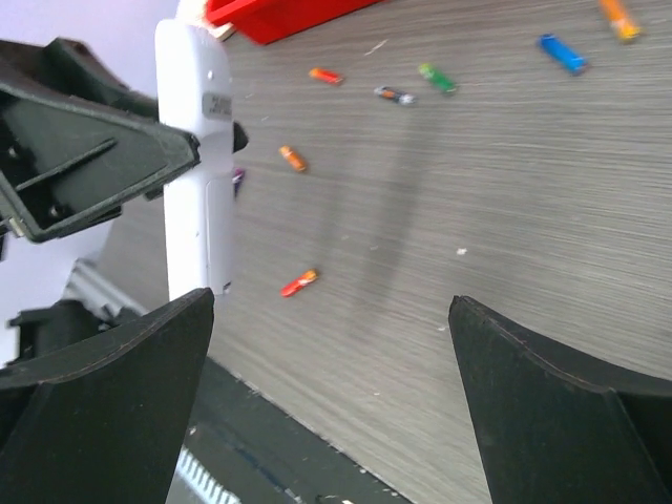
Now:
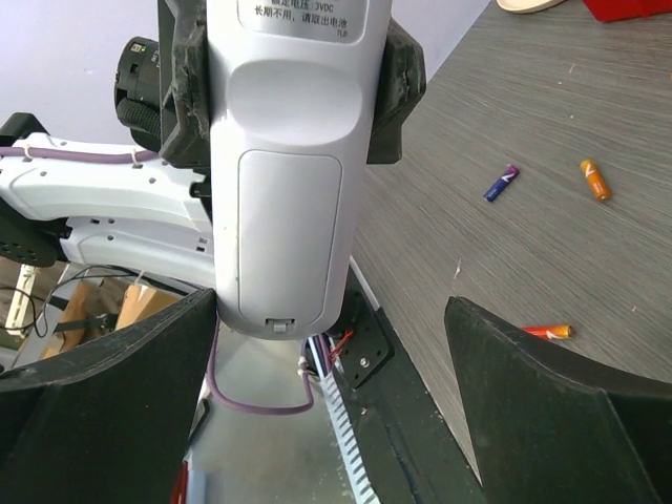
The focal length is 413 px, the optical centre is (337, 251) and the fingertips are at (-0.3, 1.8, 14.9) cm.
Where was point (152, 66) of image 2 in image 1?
out of view
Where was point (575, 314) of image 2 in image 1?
[313, 259]
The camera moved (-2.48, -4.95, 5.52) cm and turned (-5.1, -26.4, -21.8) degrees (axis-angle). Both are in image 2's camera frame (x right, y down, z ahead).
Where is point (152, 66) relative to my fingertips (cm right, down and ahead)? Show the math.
Same point in image 1: out of view, so can't triangulate
Estimated depth ~ 23.6 cm
Right of the camera ~ -10.7 cm
Down from the camera ~ -10.7 cm
Offset = (right, down, depth) - fingertips = (-10.7, -10.7, 23.6) - (-0.3, 1.8, 14.9) = (-10.4, -12.5, 8.7) cm
Between the fingers? no
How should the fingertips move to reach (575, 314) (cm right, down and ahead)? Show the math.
Same point in image 1: (313, 259)
Lens distortion: small
With the camera's turn undone = (313, 259) rotated by (5.1, 26.4, 21.8) degrees = (514, 250)
Disparity in y = 250 - 314 = -64 px
Pixels from centre = 250 - 251 = -1 px
Depth = (focal length * move down - pixels from centre * move ahead) / disparity = (413 * (-4.95) - (-1) * 5.52) / (-64) = (-2044.35 - (-5.52)) / (-64) = -2038.83 / (-64) = 31.9 cm
Right of the camera ~ 18.6 cm
Down from the camera ~ 4.9 cm
Offset = (right, down, depth) - fingertips = (18.6, 4.9, 31.9) - (-0.3, 1.8, 14.9) = (18.9, 3.1, 17.0) cm
Between the fingers? no
